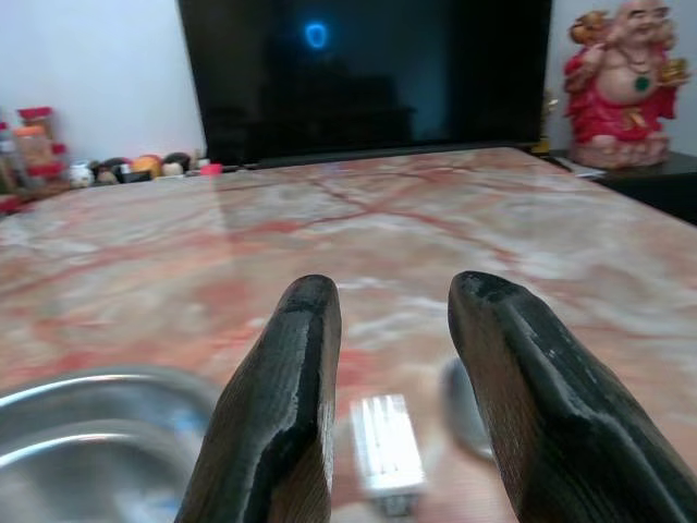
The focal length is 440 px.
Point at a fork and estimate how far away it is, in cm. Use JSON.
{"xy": [381, 454], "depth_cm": 18.6}
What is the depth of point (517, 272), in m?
0.328
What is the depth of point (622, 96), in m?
1.096
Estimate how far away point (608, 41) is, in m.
1.087
